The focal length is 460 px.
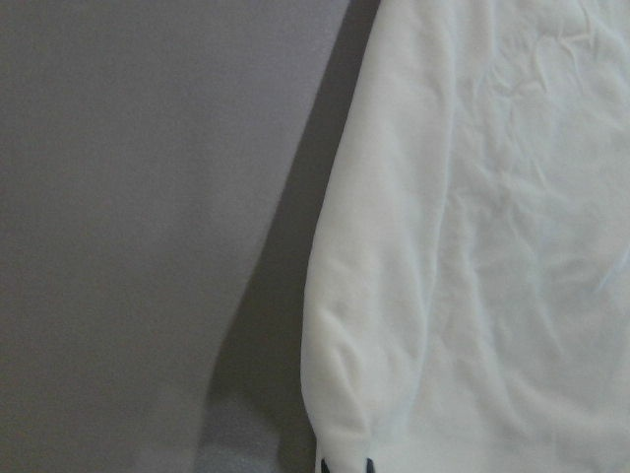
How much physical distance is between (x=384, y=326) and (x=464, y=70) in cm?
11.4

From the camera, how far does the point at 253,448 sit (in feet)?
0.52

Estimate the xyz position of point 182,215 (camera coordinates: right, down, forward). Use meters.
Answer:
(-0.042, -0.008, 0.145)

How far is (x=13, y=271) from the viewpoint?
0.406ft

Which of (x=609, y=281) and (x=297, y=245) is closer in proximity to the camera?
(x=297, y=245)

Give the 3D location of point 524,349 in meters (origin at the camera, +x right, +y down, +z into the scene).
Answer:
(0.099, 0.052, 0.217)

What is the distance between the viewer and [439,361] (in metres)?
0.19

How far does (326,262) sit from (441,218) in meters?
0.06

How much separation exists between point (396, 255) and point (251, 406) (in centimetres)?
7.4

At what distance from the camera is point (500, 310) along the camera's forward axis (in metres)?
0.21

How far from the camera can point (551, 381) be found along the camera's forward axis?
0.745 feet

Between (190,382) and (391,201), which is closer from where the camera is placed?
(190,382)

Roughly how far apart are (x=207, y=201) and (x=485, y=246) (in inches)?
4.93

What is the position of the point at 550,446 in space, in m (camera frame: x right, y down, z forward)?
(0.115, 0.102, 0.224)

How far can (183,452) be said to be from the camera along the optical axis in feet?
0.48

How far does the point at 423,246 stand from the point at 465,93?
7.0cm

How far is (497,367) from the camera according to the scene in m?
0.21

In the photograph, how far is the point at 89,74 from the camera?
0.431 feet

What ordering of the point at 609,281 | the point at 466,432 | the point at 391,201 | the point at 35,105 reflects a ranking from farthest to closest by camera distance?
1. the point at 609,281
2. the point at 466,432
3. the point at 391,201
4. the point at 35,105

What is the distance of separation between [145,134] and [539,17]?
188mm

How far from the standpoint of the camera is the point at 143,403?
14.1cm

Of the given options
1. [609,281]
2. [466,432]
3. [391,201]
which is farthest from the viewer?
[609,281]

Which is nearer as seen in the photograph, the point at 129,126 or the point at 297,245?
the point at 129,126
